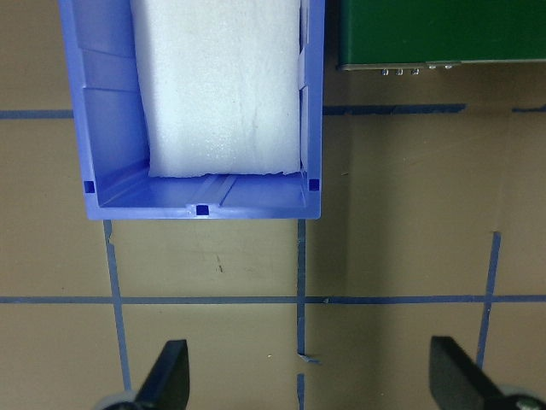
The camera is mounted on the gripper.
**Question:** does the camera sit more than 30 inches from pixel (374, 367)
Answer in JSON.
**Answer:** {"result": false}

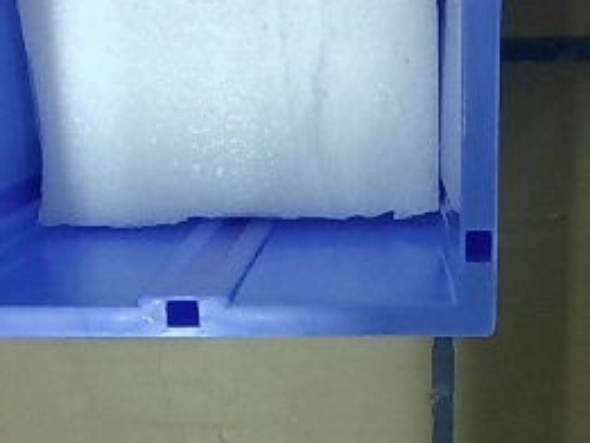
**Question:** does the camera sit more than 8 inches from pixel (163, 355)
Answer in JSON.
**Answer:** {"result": true}

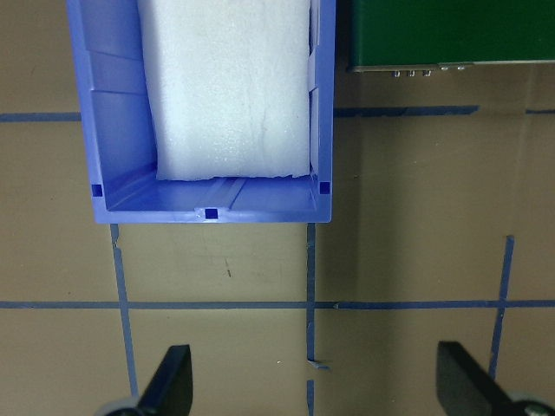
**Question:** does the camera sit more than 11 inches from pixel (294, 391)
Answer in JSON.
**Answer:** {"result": true}

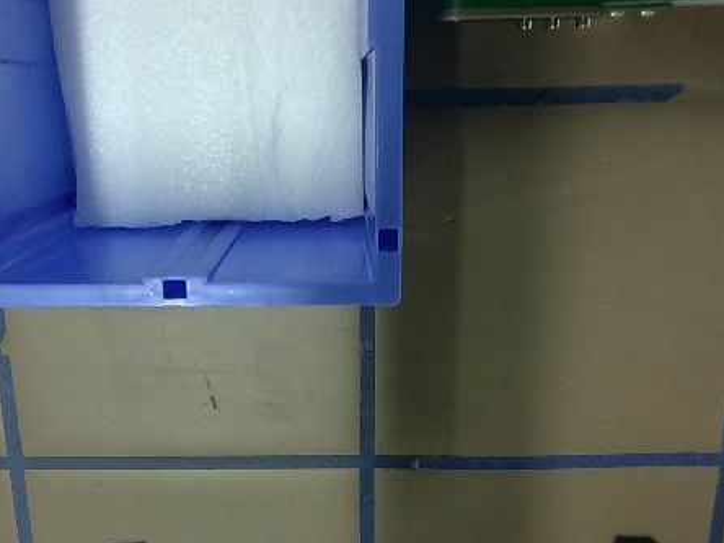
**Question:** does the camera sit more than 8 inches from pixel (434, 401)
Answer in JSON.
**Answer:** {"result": true}

